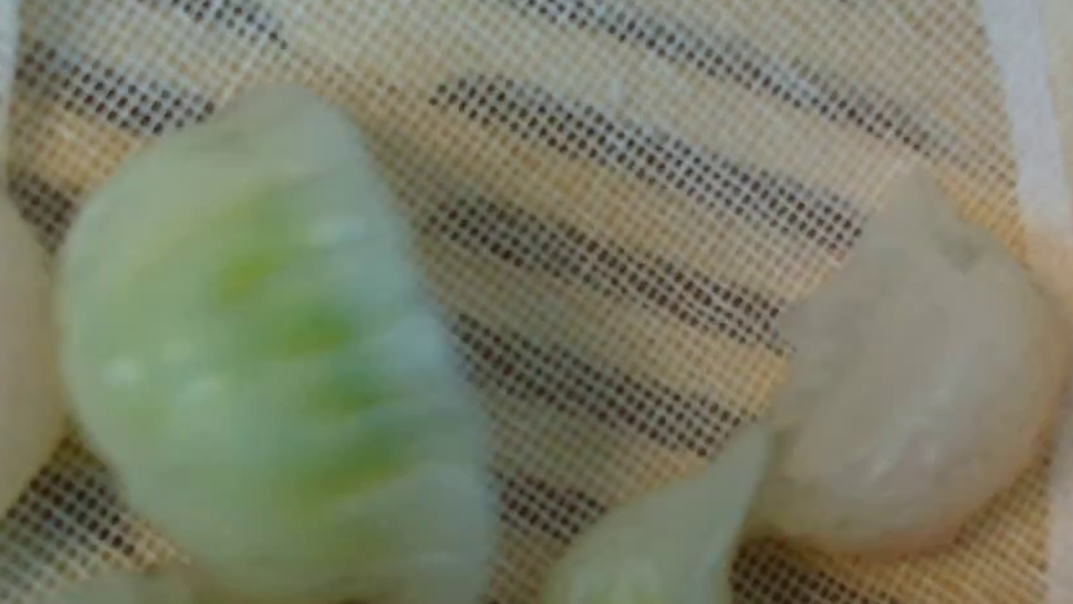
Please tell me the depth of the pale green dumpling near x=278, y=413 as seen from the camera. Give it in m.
0.099 m
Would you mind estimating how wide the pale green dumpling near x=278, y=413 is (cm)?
3.1 cm
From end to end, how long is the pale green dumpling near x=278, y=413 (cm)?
4.5 cm
